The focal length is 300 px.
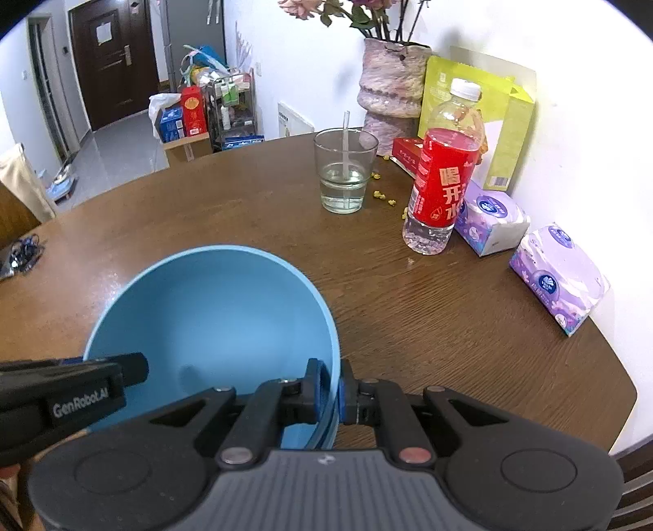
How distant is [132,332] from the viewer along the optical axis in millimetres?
156

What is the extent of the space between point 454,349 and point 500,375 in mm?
61

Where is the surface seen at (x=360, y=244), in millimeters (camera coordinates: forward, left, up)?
(393, -43, 64)

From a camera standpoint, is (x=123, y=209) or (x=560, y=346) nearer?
(x=560, y=346)

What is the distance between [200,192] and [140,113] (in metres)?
4.460

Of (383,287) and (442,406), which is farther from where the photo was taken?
(383,287)

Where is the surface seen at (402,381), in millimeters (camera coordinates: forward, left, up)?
(277, -71, -84)

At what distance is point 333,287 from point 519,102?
34.7 cm

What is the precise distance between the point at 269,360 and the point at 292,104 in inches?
51.25

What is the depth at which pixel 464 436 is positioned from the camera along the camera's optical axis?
0.198 ft

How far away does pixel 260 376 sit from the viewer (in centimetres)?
19.1

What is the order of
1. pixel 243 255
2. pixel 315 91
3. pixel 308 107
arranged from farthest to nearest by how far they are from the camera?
1. pixel 308 107
2. pixel 315 91
3. pixel 243 255

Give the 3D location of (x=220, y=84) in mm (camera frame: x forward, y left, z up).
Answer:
(1436, 650, 1264)

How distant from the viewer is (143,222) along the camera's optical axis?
1.371 feet

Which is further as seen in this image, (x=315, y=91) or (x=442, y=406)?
(x=315, y=91)

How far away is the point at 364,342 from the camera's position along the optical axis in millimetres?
303

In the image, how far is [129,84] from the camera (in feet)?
9.393

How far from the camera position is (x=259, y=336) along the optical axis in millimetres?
194

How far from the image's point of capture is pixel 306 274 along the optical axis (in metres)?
0.357

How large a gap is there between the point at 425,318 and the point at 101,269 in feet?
1.464

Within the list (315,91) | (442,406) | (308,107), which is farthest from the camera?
(308,107)

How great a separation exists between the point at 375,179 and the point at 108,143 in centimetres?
381.4

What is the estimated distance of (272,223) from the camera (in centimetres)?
41.4
